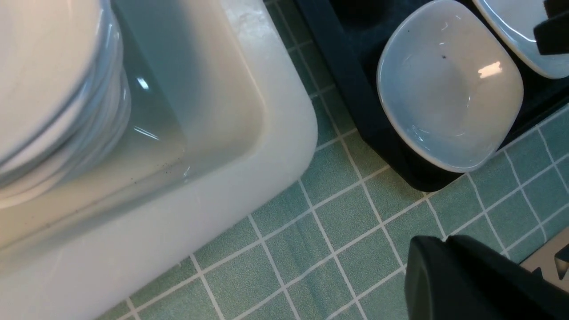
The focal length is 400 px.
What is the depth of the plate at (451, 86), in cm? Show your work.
True span ≈ 12.7 cm
Edges: (394, 33), (502, 141)
Span in the image = √((502 - 394)² + (141 - 33)²) = 153 px
Distance = focal length × true span / span in the image = 400 × 12.7 / 153 = 33.2 cm
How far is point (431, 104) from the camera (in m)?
0.343
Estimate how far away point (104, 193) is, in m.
0.267
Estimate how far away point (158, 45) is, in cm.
25.9
